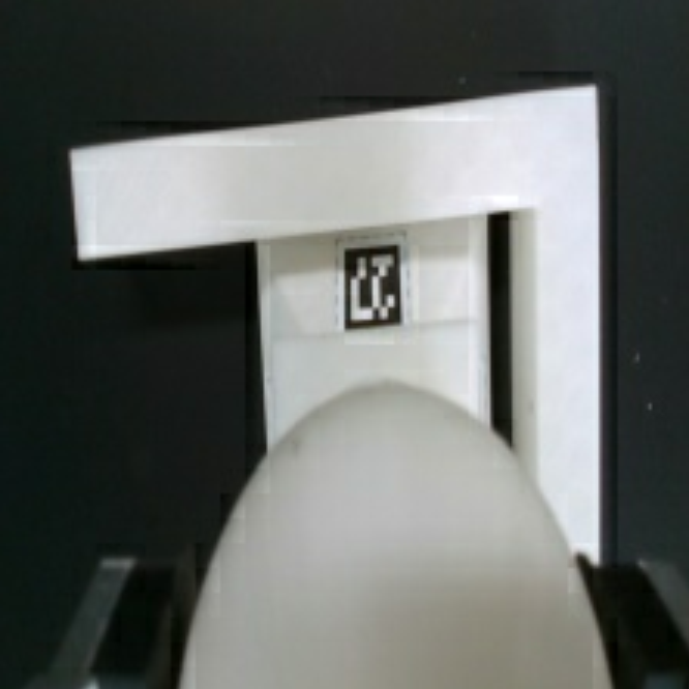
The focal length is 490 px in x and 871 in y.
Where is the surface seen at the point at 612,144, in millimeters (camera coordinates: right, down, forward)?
(100, -42, 182)

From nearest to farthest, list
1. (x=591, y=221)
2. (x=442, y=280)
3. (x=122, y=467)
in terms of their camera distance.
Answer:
(x=591, y=221) → (x=442, y=280) → (x=122, y=467)

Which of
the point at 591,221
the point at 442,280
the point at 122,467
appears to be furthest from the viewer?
the point at 122,467

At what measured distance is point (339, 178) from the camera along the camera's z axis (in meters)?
0.159

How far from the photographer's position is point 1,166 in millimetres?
195

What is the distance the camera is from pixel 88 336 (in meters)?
0.199

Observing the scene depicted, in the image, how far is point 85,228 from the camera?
16.4 cm

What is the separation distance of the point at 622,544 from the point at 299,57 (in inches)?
6.51

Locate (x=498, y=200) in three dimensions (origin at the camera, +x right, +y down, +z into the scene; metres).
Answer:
(0.049, -0.026, 0.157)

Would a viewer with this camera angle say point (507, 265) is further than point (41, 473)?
No

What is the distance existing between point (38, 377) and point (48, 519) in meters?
0.034

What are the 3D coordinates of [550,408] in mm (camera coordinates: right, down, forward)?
(69, 12, 163)

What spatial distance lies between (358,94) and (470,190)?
0.051 metres

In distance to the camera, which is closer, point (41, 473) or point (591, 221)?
point (591, 221)

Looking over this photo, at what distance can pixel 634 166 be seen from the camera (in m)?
0.182

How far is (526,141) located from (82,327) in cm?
17.2

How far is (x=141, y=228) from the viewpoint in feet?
0.537

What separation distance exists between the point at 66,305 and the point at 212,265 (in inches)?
2.37

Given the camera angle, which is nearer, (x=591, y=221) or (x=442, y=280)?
(x=591, y=221)

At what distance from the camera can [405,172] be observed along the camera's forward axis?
0.158 m

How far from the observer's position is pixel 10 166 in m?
0.195

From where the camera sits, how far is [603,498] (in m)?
0.193
